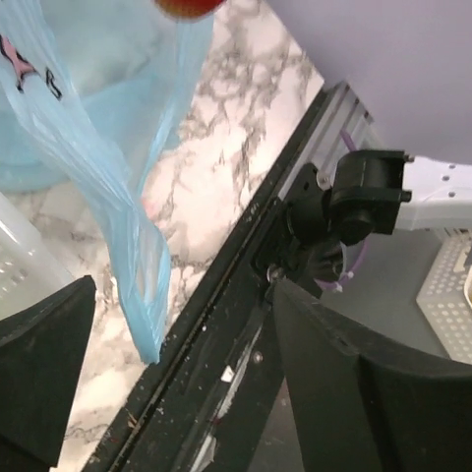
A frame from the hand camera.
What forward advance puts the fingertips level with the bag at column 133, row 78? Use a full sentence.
The axial distance from the jaws to the bag at column 133, row 78 is 313 millimetres.
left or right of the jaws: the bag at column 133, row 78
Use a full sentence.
The side of the gripper that the bag at column 133, row 78 is on is the left.
